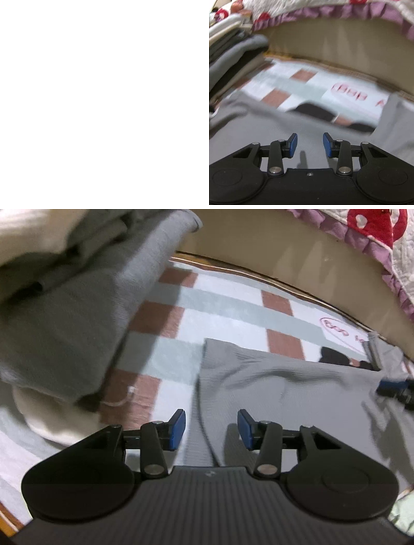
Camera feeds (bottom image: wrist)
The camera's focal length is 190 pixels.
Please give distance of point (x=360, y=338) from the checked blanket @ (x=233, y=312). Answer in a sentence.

The straight-line distance between point (x=360, y=338) and the checked blanket @ (x=233, y=312) is 15.4 inches.

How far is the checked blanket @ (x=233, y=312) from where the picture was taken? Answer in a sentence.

In this image, the depth of the checked blanket @ (x=233, y=312) is roughly 12.7 inches.

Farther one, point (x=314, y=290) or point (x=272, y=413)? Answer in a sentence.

In terms of distance to the camera, between point (x=314, y=290) and point (x=272, y=413) the larger belongs to point (x=314, y=290).

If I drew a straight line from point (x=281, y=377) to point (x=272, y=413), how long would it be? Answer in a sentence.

The direct distance between point (x=281, y=377) and point (x=272, y=413) works out to 2.0 inches.

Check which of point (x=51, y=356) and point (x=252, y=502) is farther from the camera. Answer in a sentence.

Between point (x=51, y=356) and point (x=252, y=502), the more distant from the lens is point (x=51, y=356).

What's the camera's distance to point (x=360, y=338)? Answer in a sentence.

Seen from the camera, point (x=360, y=338) lies at a depth of 16.3 inches.

